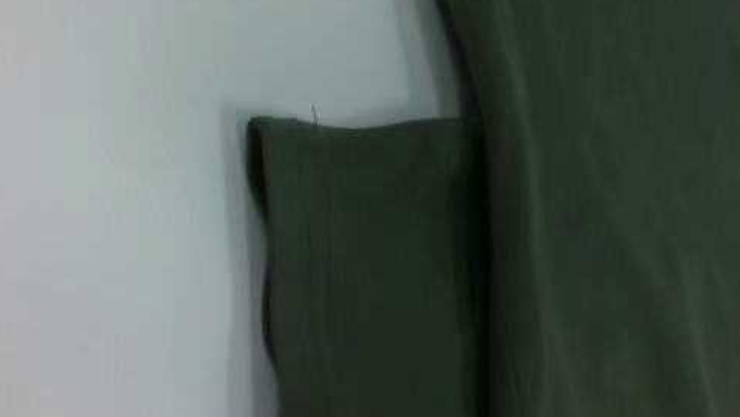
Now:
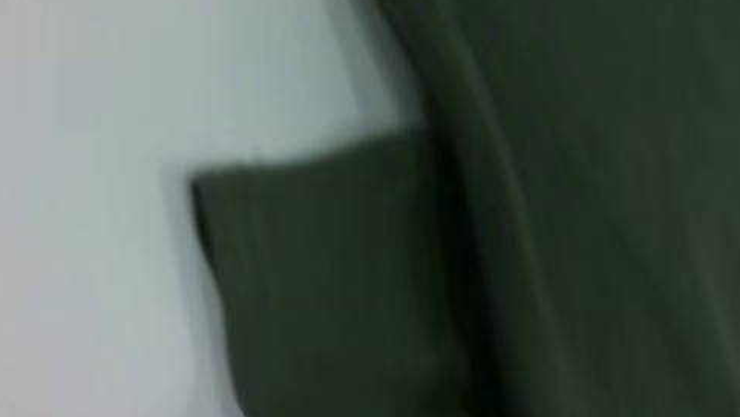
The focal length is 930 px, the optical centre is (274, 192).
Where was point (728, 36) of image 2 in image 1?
[725, 99]
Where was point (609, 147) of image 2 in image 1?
[618, 170]
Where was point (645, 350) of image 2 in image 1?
[631, 364]
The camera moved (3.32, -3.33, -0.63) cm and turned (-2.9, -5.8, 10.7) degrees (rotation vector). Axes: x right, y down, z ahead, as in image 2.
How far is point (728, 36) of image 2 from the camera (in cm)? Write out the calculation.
Same point in image 1: (725, 99)
Lens distortion: small
Corrected for the turn = (725, 99) rotated by (2.9, 5.8, -10.7) degrees = (820, -52)
Parallax in x = 820 - 728 = 92 px
Pixels from centre = 820 - 274 = 546 px
Depth = (focal length * move right - pixels from centre * move ahead) / parallax = (930 * 3.32 - 546 * (-0.63)) / 92 = (3087.6 - (-343.98)) / 92 = 3431.58 / 92 = 37.3 cm
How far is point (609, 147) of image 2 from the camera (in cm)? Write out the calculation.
Same point in image 1: (618, 170)
Lens distortion: small
Corrected for the turn = (618, 170) rotated by (2.9, 5.8, -10.7) degrees = (716, 45)
Parallax in x = 716 - 609 = 107 px
Pixels from centre = 716 - 274 = 442 px
Depth = (focal length * move right - pixels from centre * move ahead) / parallax = (930 * 3.32 - 442 * (-0.63)) / 107 = (3087.6 - (-278.46)) / 107 = 3366.06 / 107 = 31.5 cm
